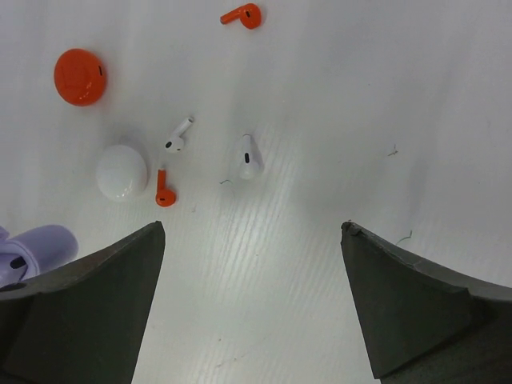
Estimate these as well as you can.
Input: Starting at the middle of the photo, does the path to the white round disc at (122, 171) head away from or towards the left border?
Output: Towards
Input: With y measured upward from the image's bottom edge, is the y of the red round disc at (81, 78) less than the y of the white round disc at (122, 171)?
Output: No
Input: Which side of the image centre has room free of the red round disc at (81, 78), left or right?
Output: Right
